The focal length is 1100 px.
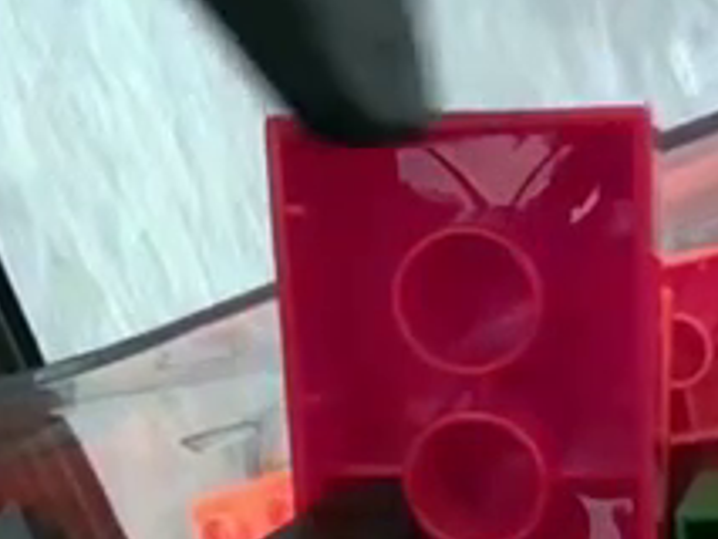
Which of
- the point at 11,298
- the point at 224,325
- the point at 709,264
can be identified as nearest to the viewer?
the point at 709,264

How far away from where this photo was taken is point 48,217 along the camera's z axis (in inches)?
11.27

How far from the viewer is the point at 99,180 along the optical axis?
0.910 ft

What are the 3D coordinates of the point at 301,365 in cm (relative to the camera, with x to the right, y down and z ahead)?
(-0.4, 0.8, 9.6)

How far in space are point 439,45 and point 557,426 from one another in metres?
0.15

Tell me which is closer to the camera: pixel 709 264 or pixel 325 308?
pixel 325 308

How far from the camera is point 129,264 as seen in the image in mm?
276

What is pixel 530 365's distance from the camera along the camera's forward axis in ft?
0.30

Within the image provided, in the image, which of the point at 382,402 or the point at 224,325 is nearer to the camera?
the point at 382,402

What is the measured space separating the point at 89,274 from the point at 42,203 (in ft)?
0.07

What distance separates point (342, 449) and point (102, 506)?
20.5cm

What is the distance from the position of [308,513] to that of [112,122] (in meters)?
0.20

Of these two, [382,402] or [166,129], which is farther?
[166,129]

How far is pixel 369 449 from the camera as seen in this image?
0.316ft

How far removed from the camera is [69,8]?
0.28 m

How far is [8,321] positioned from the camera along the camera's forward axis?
0.30 metres

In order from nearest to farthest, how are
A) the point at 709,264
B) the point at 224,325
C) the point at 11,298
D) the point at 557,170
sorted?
the point at 557,170, the point at 709,264, the point at 224,325, the point at 11,298

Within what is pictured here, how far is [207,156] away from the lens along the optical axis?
26.1cm

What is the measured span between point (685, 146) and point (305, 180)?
0.428 ft

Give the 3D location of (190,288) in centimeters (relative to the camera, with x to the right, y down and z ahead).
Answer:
(-3.7, 0.5, 26.8)

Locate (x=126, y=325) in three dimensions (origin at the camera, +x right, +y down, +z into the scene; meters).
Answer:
(-0.054, 0.014, 0.278)

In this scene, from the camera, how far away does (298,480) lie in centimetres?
9.6
